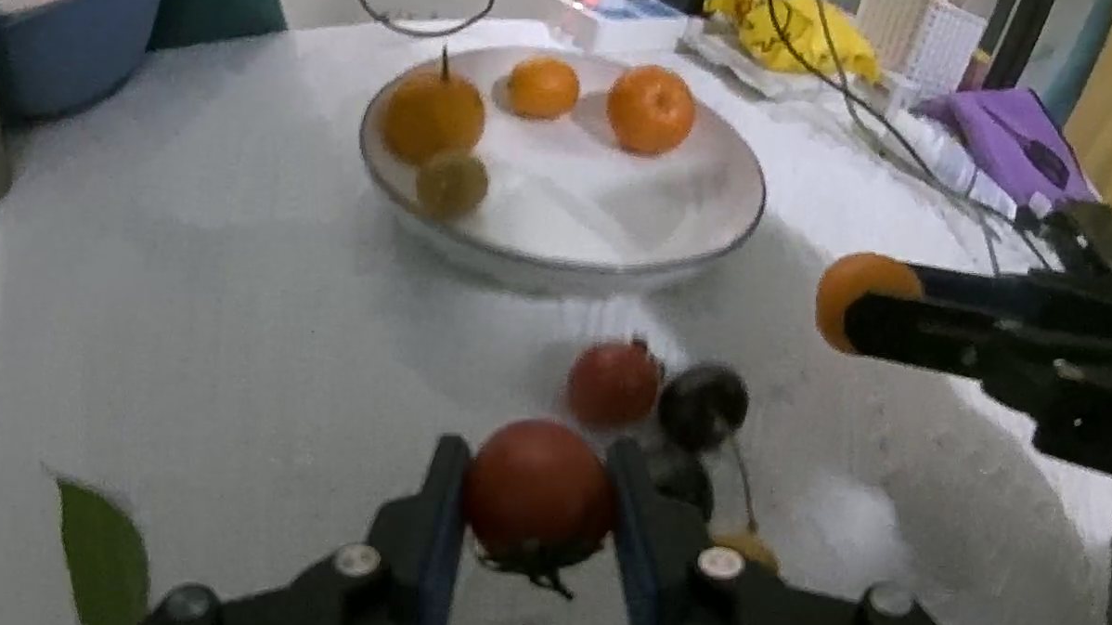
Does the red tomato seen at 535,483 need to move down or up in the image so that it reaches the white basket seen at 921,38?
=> up
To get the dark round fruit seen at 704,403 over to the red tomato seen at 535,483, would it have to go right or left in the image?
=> left
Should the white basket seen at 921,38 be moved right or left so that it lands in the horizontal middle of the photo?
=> left
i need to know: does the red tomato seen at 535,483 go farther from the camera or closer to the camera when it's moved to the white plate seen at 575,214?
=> farther
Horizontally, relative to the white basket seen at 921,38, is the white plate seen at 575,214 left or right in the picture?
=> left
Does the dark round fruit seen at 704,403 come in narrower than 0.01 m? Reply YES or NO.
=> NO
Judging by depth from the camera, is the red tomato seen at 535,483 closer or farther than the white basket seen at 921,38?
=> closer
